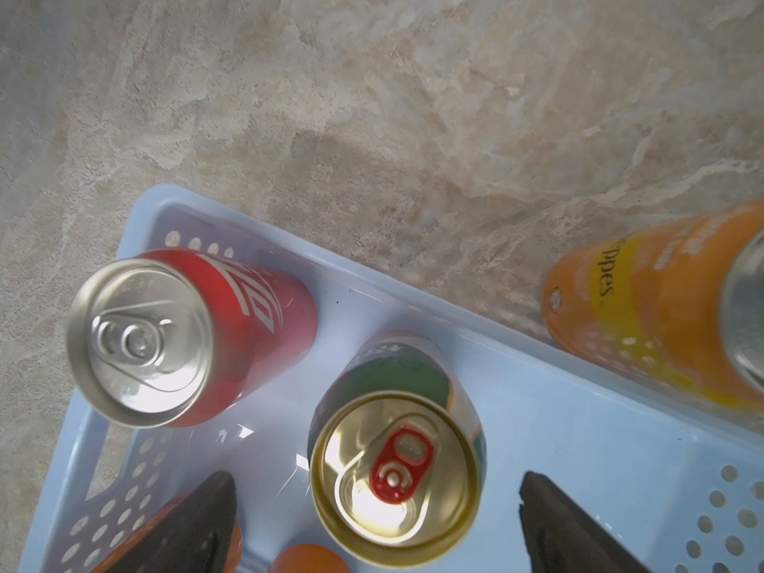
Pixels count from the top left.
(1) How far should you strafe to line up with the green can seen at (395, 434)? Give it in m. Positive means right.
Solution: +0.005
(2) In which lateral direction, left or right, does the orange can seen at (704, 303) sit relative to the gripper?
Solution: right
(3) fingertips to the green can seen at (395, 434), forward component along the approach axis only? Give it in m.
Solution: 0.012
(4) Robot, how far forward along the approach axis is the orange can seen at (704, 303) from your fingertips? Give it in m.
Solution: 0.025
